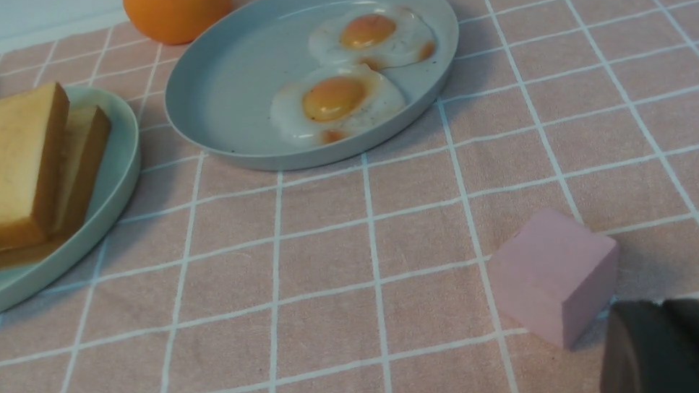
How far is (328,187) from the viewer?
1.146 ft

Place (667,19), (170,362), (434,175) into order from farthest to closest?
1. (667,19)
2. (434,175)
3. (170,362)

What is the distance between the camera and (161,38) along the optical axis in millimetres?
493

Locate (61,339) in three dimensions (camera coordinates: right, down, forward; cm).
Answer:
(-13.5, 6.7, 32.1)

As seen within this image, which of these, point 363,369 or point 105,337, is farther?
point 105,337

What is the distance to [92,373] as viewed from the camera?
0.30 meters

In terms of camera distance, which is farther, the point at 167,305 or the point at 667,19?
the point at 667,19

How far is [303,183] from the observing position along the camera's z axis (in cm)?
35.6

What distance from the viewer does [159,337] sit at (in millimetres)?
307

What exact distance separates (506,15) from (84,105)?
280mm

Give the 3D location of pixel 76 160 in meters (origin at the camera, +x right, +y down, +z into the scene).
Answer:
(-0.155, -0.021, 0.387)

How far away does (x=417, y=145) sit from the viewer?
1.165 ft

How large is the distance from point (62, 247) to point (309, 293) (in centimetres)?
12.9

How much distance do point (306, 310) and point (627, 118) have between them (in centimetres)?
18.9

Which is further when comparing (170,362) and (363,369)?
(170,362)

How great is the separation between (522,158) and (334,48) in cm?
16.1

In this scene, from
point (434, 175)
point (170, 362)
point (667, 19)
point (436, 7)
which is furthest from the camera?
point (436, 7)

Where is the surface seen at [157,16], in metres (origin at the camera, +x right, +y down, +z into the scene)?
(-0.135, -0.127, 0.474)

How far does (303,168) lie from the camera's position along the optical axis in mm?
364

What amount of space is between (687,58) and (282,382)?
0.894ft

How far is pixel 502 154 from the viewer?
0.33 m

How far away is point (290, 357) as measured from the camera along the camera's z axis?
0.921ft

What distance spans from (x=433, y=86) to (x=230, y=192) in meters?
0.13
